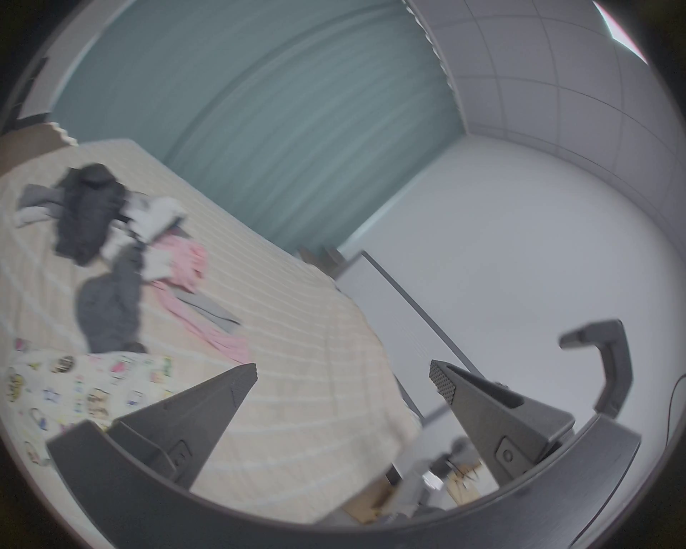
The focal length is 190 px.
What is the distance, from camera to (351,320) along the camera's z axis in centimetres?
112.6

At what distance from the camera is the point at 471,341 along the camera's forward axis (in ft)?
3.16

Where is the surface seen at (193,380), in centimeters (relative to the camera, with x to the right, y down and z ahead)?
(-30.5, 21.9, 28.4)

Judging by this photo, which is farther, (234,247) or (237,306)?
(234,247)

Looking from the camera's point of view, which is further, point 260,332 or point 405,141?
point 405,141

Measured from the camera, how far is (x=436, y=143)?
5.589 ft

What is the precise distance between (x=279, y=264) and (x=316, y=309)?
38.3cm

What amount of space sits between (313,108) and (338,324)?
5.104ft

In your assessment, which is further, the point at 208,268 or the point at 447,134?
the point at 447,134

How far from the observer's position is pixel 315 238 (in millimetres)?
1876

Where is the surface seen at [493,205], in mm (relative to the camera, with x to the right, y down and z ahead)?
(1296, -592, 1252)

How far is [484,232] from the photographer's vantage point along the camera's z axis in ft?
3.97

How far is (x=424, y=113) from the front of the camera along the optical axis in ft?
4.66

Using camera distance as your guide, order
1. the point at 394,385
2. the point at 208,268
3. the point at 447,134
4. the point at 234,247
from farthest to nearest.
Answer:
the point at 447,134, the point at 394,385, the point at 234,247, the point at 208,268

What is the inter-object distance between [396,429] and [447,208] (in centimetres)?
170.7

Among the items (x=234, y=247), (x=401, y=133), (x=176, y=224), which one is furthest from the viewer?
(x=401, y=133)

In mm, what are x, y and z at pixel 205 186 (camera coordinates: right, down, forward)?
(-1027, -662, 1113)

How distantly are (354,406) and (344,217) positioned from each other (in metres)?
1.65

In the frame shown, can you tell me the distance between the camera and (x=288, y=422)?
1.245 feet

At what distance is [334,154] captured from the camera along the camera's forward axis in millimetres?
1398

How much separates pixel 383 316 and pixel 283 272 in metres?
0.79

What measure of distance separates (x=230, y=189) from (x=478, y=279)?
6.361 ft

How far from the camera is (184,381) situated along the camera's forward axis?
10.49 inches
